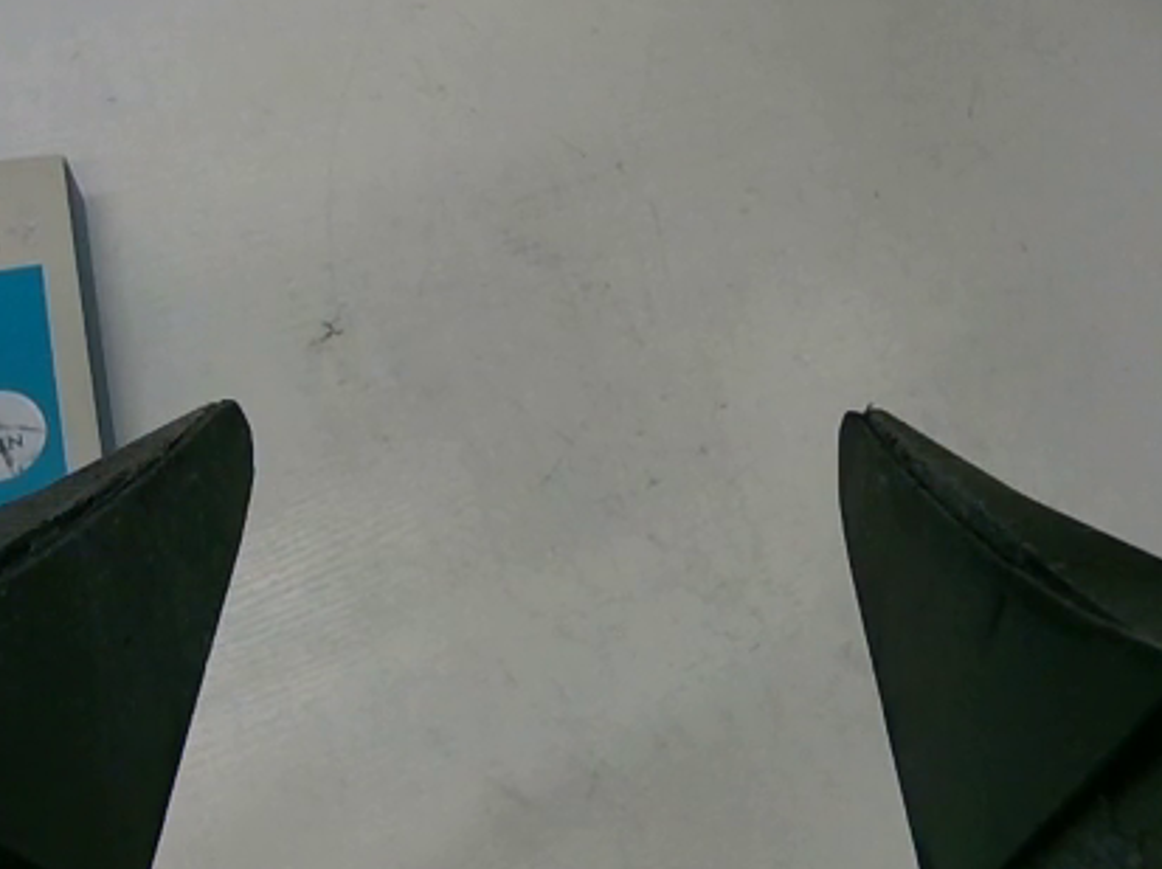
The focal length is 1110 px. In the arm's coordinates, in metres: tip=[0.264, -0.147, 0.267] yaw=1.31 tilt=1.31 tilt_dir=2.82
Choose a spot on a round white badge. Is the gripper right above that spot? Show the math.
Round white badge: pixel (1, 426)
Where the gripper would land: (407, 640)
Offset right in the image ≈ -0.131 m
Offset up in the image ≈ 0.053 m
Image right, in the arm's axes = (cos(yaw), sin(yaw)) = (cos(1.31), sin(1.31)) = (0.258, 0.966)
Image up, in the arm's axes = (-sin(yaw), cos(yaw)) = (-0.966, 0.258)
Move = offset right · image right + offset up · image up = -0.131 · (0.258, 0.966) + 0.053 · (-0.966, 0.258) = (-0.085, -0.113) m
New position = tip + move = (0.264, -0.147) + (-0.085, -0.113) = (0.179, -0.260) m
Distance to move = √((-0.085)² + (-0.113)²) = 0.141 m
Lined up (within 0.02 m)? 0.141 ≥ 0.02, so no
